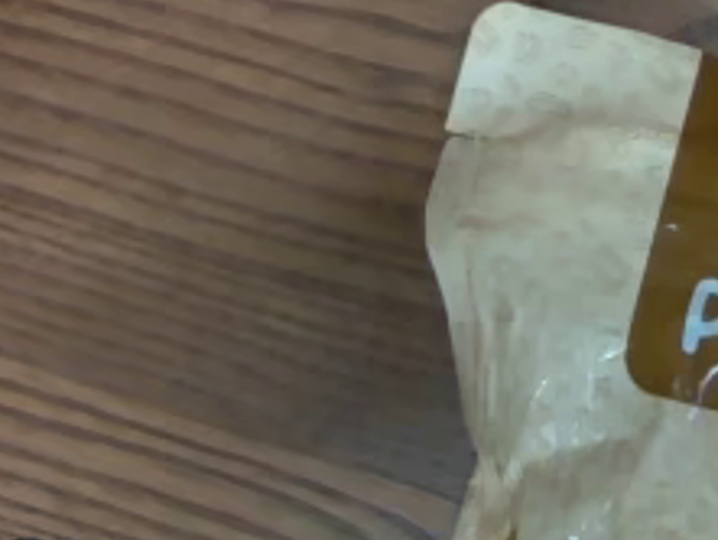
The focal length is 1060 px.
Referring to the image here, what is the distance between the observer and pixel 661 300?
17.7 cm

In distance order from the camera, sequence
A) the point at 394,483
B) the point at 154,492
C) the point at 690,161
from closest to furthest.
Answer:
the point at 690,161, the point at 394,483, the point at 154,492

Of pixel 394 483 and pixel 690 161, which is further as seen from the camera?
pixel 394 483

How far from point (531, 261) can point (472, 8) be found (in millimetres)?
62

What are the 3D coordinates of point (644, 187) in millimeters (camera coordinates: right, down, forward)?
(51, -15, 183)

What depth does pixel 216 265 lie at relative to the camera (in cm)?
24.7

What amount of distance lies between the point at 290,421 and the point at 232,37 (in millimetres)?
85

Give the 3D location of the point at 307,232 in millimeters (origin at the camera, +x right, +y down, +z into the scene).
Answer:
(-10, -8, 238)

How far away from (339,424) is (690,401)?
0.297ft

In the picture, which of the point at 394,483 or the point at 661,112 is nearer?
the point at 661,112

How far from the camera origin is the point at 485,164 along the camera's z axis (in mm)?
196

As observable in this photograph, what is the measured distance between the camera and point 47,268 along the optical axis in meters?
0.261

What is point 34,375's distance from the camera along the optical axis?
26.7cm

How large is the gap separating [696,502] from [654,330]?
31 millimetres

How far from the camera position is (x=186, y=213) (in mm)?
247

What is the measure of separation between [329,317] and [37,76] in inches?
3.36

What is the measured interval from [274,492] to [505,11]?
121 mm

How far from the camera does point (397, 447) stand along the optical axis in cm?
23.9

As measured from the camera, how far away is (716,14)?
0.201 metres

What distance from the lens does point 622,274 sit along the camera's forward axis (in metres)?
0.180

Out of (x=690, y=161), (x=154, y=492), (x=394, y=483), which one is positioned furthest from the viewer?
(x=154, y=492)

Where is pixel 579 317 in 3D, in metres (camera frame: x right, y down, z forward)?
(0.039, 0.008, 0.181)
